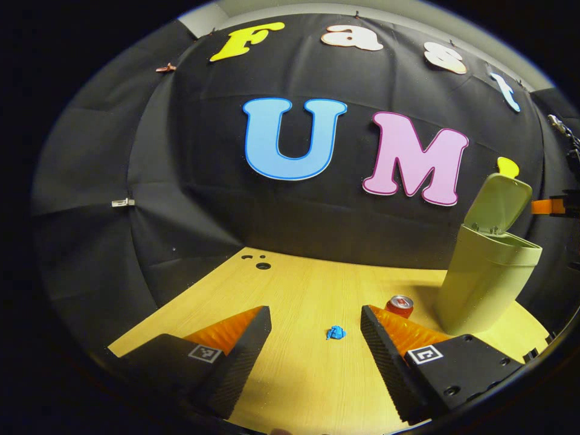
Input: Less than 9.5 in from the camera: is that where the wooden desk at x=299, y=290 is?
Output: no
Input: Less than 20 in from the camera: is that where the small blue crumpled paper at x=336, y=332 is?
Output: yes
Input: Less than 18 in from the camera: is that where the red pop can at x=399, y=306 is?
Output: yes
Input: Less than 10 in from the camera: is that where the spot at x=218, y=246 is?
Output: no
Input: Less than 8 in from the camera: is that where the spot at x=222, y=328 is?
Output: yes
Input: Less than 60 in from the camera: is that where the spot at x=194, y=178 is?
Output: yes
